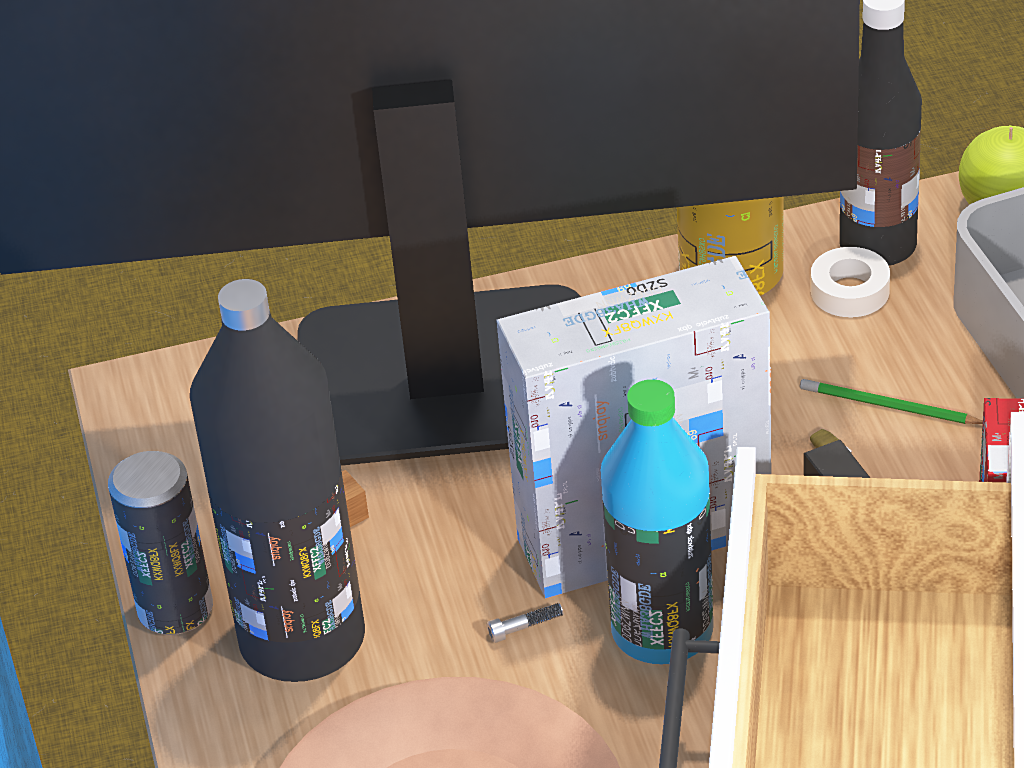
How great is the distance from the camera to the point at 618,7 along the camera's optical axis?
1957mm

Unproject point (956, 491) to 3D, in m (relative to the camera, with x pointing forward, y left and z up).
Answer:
(1.897, -0.290, -0.070)

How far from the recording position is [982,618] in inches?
76.58

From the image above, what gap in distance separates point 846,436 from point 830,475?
81mm

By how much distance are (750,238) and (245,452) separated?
515mm

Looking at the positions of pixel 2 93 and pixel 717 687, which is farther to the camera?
pixel 2 93

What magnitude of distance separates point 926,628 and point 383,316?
1.689 ft

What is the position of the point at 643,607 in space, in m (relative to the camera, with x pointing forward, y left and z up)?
(1.923, -0.087, -0.148)

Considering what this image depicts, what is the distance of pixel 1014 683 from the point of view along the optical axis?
67.72 inches

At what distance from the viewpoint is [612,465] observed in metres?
1.867

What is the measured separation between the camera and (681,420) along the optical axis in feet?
6.354

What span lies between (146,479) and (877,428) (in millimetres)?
540

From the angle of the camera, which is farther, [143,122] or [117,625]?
[117,625]

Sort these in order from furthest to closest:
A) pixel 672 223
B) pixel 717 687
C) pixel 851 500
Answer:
pixel 672 223 > pixel 851 500 > pixel 717 687

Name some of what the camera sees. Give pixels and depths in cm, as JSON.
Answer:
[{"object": "bolt", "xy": [521, 622], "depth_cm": 197.9}]

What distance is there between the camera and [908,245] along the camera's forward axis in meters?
2.236

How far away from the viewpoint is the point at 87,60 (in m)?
1.955

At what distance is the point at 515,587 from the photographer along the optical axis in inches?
79.49
